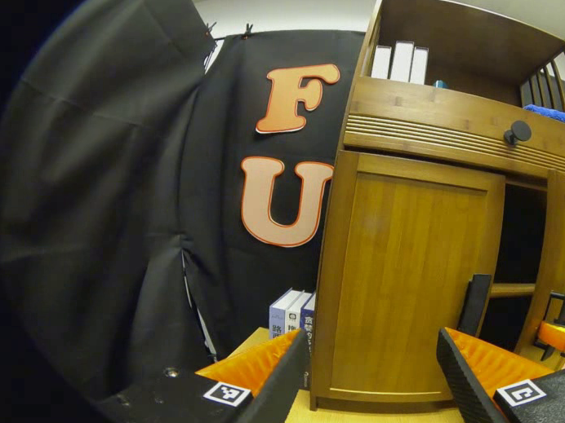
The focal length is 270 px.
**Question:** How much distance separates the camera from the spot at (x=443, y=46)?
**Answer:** roughly 56.8 centimeters

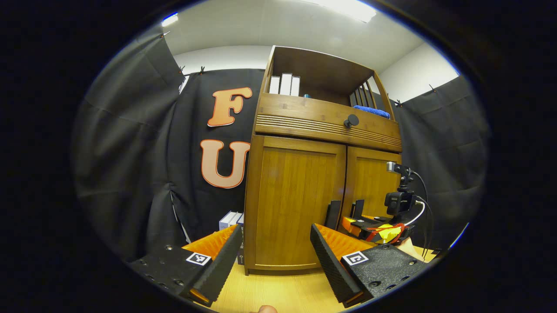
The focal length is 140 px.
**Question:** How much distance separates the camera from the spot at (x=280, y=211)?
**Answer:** roughly 35.7 centimeters

